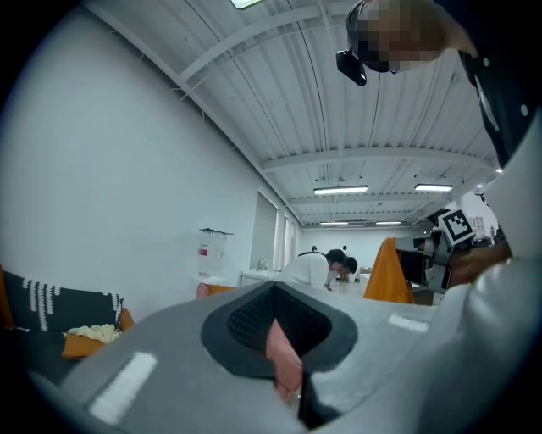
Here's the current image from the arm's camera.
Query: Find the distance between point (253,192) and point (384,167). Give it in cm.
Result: Around 273.1 cm.
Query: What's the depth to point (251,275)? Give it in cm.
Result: The camera is 184.9 cm from point (251,275).
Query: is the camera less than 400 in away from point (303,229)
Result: yes
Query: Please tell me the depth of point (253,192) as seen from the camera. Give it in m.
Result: The camera is 2.430 m from point (253,192).
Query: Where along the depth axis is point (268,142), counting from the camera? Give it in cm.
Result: It's 194.5 cm away.
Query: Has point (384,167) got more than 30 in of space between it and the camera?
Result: yes
